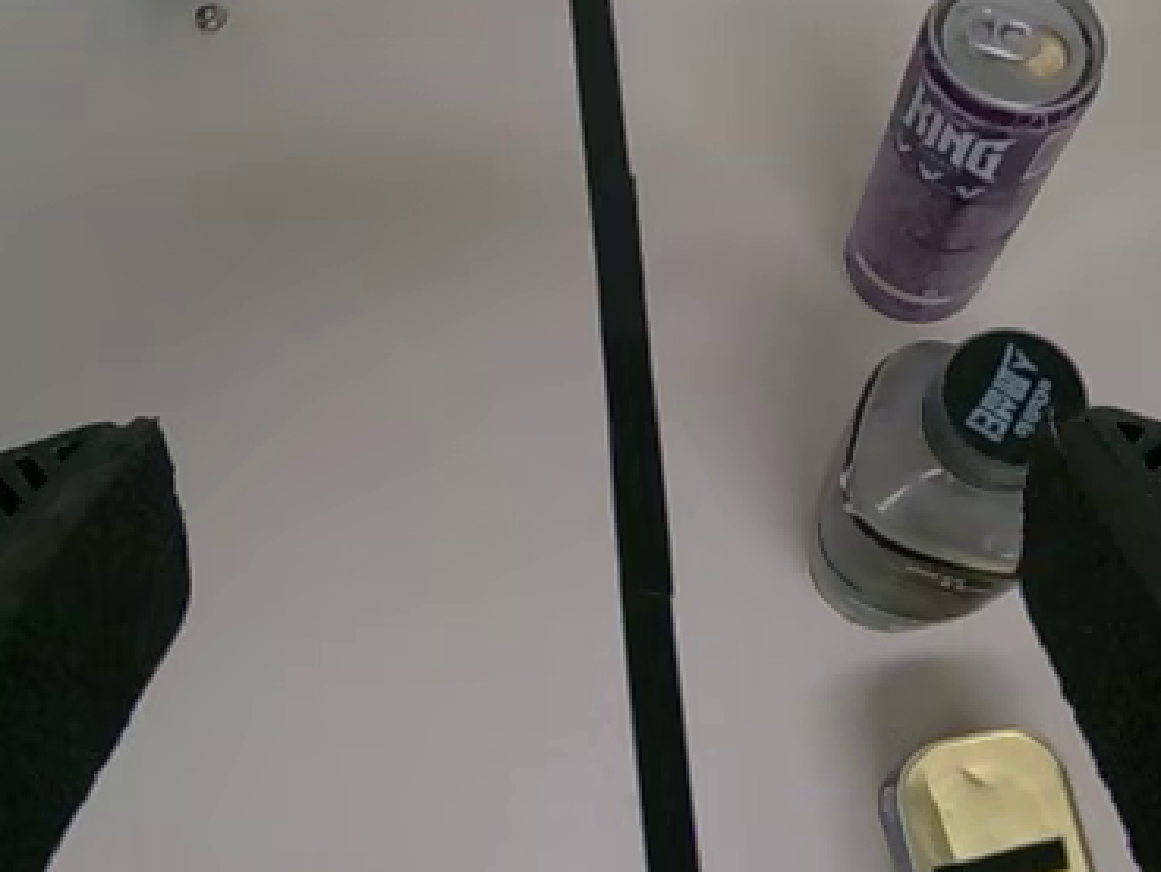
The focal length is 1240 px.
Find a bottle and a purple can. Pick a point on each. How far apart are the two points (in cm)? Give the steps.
Bottle: pixel (923, 495), depth: about 33.9 cm
Purple can: pixel (998, 86), depth: about 36.8 cm
Offset in the image plane: about 12.2 cm
Depth offset = 36.8 - 33.9 = 2.9 cm
Straight-line distance = sqrt(offset in the image plane^2 + depth offset^2) = sqrt(12.2^2 + 2.9^2) = 12.5 cm
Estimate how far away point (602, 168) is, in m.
0.522
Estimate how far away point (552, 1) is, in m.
0.553
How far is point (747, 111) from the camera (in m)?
0.536
